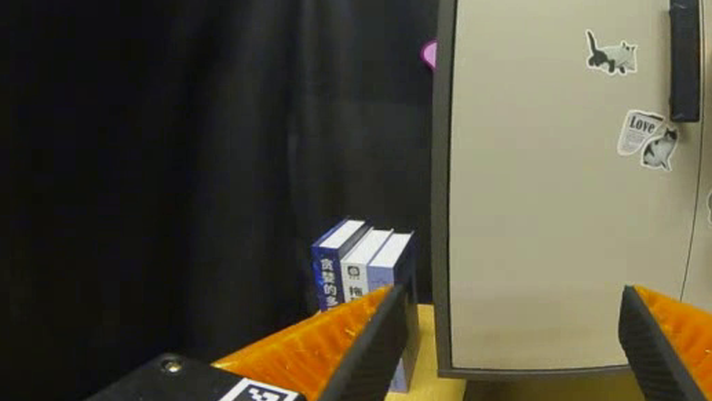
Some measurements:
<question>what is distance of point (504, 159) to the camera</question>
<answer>384 mm</answer>
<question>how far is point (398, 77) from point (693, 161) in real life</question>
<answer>593 mm</answer>
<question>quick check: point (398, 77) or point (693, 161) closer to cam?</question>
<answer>point (693, 161)</answer>
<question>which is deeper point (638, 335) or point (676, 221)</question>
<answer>point (676, 221)</answer>
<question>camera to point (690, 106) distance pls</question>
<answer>288 mm</answer>
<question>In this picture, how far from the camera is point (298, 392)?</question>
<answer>93 mm</answer>
